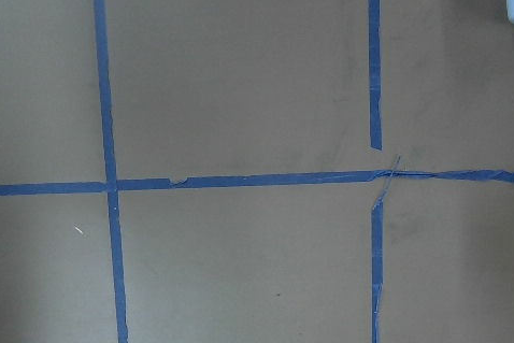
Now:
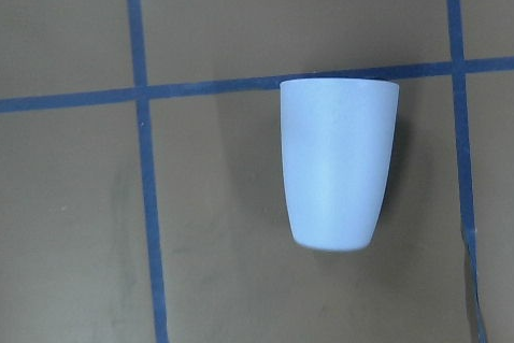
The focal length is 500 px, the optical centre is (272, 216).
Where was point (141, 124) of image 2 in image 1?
out of view
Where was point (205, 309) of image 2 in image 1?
[415, 91]
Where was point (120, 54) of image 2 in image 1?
out of view
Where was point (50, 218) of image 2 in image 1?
[286, 7]
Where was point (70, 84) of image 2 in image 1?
out of view
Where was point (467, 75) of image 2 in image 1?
out of view
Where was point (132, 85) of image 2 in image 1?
out of view
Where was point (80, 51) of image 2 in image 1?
out of view
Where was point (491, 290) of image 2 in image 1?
out of view
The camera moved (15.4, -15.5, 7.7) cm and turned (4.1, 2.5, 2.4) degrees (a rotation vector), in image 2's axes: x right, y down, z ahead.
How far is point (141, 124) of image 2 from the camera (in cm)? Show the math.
In image 1: out of view, so can't triangulate
Depth ≈ 37.2 cm
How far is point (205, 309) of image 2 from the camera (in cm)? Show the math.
In image 1: (415, 91)
Lens distortion: small
With the camera's turn undone = (415, 91) rotated by (-4.1, -2.5, -2.4) degrees = (385, 124)
Disparity in y = 124 − 309 = -185 px
Pixels from centre = 124 − 216 = -92 px
Depth = (focal length × move down − pixels from centre × move ahead) ÷ disparity = (500 × (-15.5) − (-92) × 7.7) ÷ (-185) = (-7750 − (-708.4)) ÷ (-185) = -7041.6 ÷ (-185) = 38.1 cm
